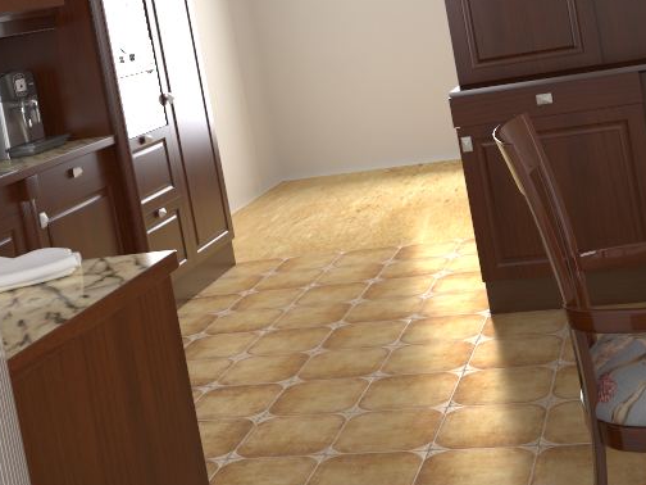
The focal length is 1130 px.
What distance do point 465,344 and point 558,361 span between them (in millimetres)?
379

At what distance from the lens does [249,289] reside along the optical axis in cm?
502

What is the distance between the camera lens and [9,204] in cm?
371

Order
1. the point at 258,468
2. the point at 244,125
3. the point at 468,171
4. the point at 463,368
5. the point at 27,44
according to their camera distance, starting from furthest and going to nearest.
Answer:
the point at 244,125
the point at 27,44
the point at 468,171
the point at 463,368
the point at 258,468

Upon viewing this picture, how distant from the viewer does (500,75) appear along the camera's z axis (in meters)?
3.95

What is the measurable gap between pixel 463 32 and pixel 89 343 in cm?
257

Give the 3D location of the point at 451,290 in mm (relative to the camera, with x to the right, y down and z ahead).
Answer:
(493, 178, 4446)

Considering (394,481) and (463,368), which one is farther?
(463,368)

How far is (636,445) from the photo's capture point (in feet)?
5.63

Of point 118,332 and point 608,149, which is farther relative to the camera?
point 608,149

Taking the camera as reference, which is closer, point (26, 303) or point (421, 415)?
point (26, 303)

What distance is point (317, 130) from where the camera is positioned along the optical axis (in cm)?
775

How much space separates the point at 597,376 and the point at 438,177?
5181mm

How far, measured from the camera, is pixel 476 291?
4.37m

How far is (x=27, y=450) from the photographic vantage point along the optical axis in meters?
1.51

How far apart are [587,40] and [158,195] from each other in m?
1.90

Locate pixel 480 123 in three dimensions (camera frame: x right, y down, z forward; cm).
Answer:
(53, -40, 385)

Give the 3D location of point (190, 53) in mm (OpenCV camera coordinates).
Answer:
(-617, -873, 5192)

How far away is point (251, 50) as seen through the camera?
24.9ft

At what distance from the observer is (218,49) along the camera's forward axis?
7027 mm

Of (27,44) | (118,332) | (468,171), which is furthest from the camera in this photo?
(27,44)

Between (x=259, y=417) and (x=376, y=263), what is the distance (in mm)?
1691

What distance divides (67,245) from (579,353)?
2.63 meters
